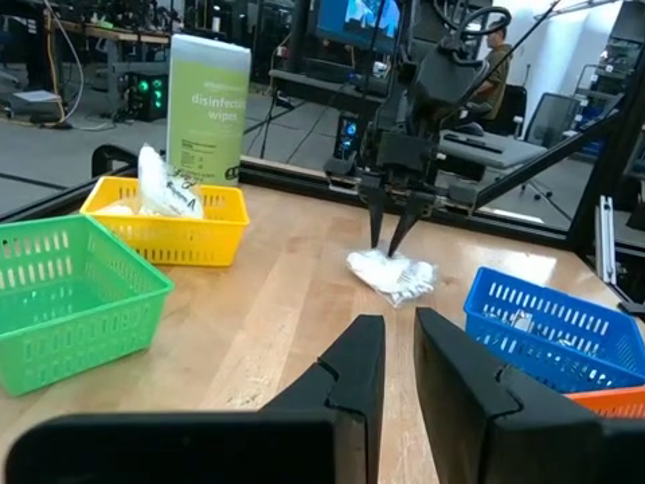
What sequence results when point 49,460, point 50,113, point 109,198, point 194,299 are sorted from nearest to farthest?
point 49,460, point 194,299, point 109,198, point 50,113

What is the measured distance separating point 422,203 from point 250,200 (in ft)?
0.977

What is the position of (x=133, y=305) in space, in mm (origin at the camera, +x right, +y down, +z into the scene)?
(-128, 44, 307)

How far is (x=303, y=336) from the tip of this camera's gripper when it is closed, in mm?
293

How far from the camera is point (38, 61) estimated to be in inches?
141.45

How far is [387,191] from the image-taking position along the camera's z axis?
1.658 feet

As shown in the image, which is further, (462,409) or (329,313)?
(329,313)

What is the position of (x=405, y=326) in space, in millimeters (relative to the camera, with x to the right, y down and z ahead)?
(84, 85, 436)

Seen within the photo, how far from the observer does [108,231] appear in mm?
383

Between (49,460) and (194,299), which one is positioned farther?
(194,299)

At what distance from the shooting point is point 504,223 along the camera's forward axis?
2.444 feet

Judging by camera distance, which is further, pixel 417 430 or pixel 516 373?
pixel 417 430

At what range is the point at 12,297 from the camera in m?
0.377

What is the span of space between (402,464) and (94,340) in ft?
0.729

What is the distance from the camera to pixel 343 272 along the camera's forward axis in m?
0.518

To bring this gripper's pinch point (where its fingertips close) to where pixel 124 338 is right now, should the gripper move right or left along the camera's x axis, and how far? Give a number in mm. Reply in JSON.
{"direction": "left", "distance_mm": 159}

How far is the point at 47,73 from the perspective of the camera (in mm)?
3614

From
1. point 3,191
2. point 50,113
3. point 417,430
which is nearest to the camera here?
point 417,430

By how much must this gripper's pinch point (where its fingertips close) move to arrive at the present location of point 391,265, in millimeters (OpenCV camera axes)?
(65, 8, 410)

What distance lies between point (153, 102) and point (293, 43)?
287.6 cm

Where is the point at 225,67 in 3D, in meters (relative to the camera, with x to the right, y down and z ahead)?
(-0.132, -0.238, 0.607)

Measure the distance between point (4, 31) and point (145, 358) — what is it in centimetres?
429.1

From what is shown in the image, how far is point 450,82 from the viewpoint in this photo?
0.429 m

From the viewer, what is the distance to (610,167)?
0.687 metres

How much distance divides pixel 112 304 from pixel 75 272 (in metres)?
0.145

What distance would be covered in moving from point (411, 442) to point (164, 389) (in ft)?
0.588

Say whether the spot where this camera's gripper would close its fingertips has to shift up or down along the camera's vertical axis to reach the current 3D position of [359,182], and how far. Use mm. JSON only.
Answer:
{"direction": "up", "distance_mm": 92}
